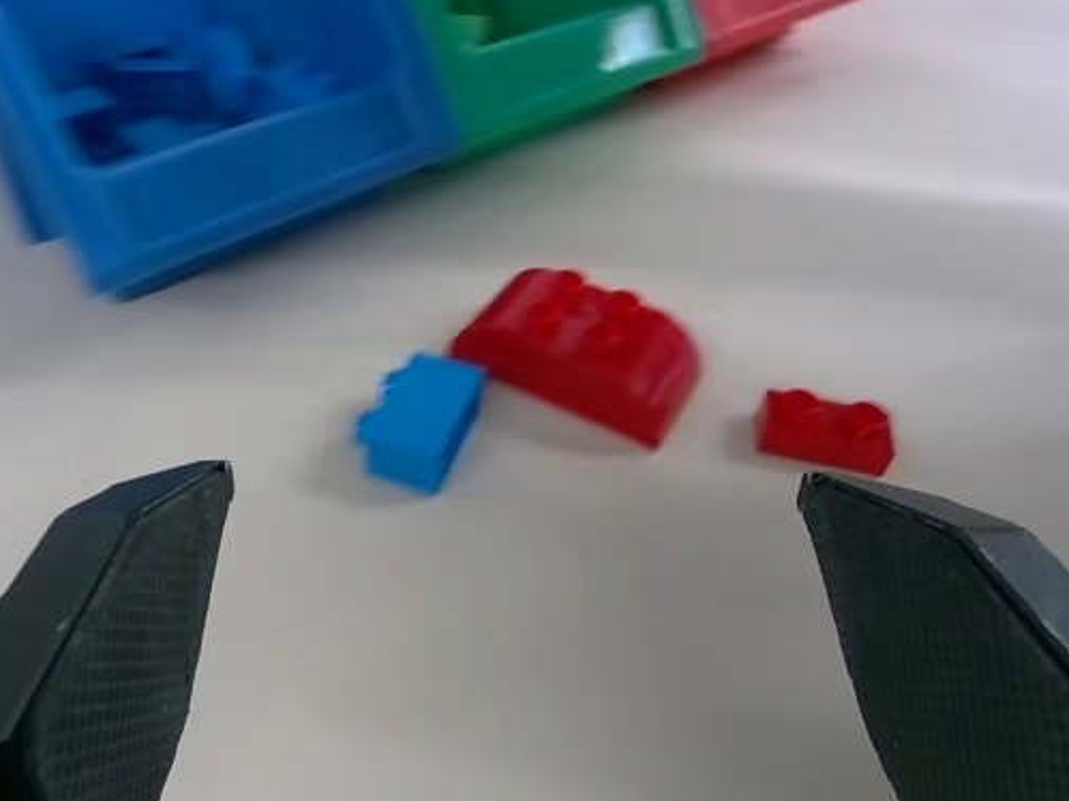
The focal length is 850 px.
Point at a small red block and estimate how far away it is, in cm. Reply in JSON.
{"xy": [825, 429], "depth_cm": 21.1}
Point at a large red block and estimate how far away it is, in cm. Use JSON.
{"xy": [583, 352], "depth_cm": 21.7}
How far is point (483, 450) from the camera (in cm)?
21.6
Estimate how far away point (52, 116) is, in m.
0.214
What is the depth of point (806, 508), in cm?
10.2
